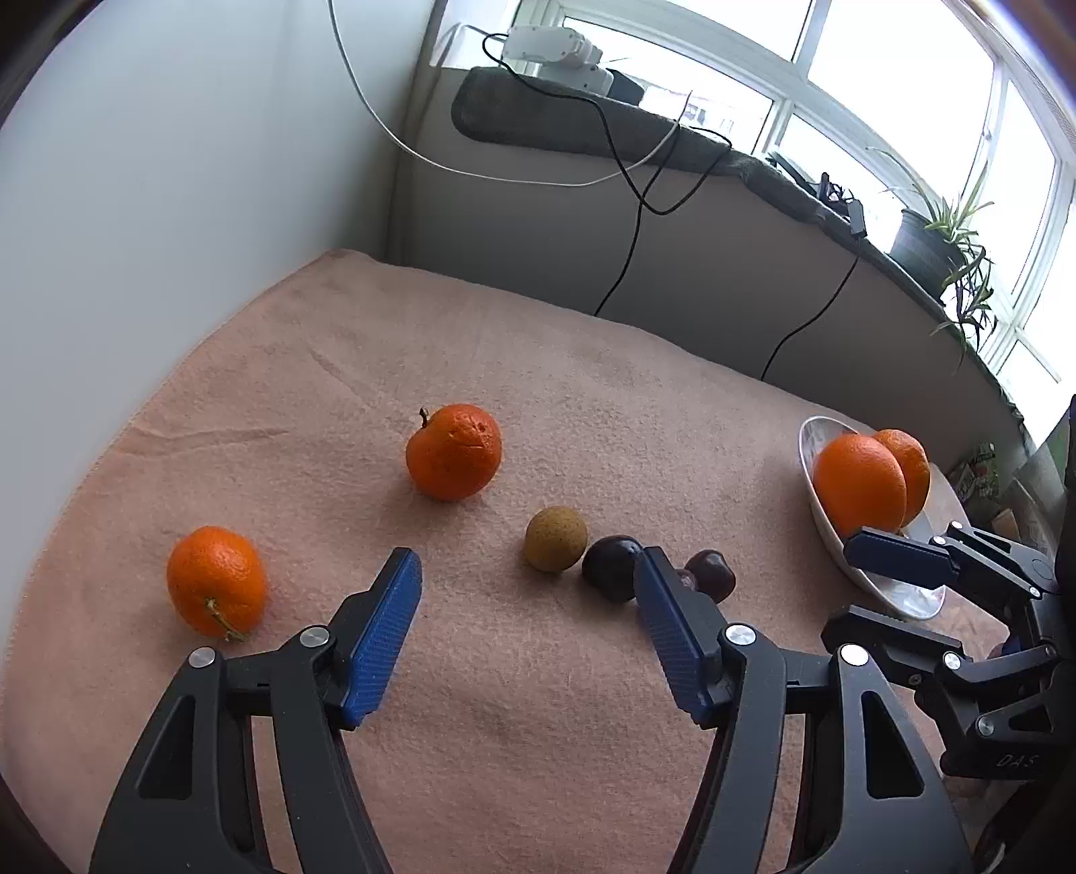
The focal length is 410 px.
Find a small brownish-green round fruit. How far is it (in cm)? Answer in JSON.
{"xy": [555, 541], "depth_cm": 15.5}
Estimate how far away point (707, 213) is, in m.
0.364
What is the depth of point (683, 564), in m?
0.182
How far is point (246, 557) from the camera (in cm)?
10.8
